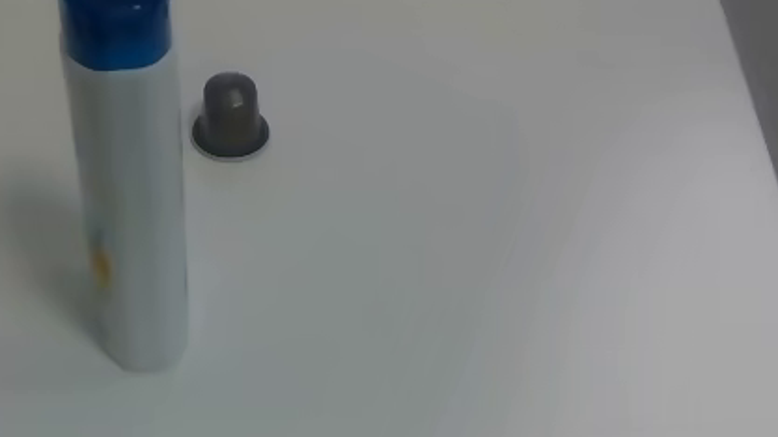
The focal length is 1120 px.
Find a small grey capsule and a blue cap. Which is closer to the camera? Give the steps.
Small grey capsule: at (230, 114), depth ≈ 50.1 cm
Blue cap: at (116, 4), depth ≈ 31.4 cm
Compare the depths: 31.4 < 50.1
Closer: blue cap
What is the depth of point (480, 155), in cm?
52.4
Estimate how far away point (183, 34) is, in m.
0.57
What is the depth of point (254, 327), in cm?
45.8
